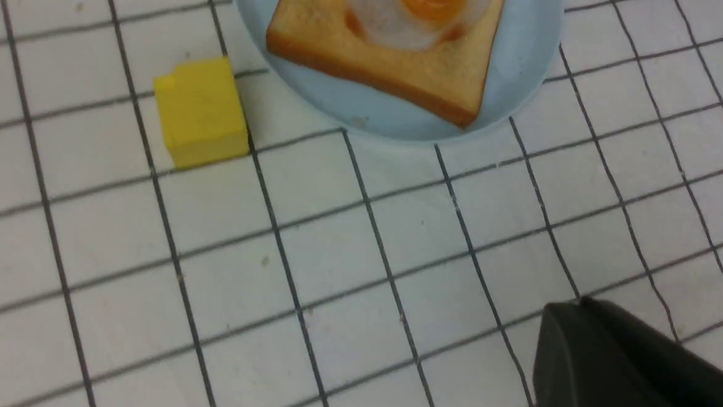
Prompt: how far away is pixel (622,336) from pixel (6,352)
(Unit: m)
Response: 0.245 m.

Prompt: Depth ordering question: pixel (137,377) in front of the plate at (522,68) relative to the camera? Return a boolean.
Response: True

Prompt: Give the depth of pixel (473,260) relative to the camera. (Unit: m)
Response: 0.289 m.

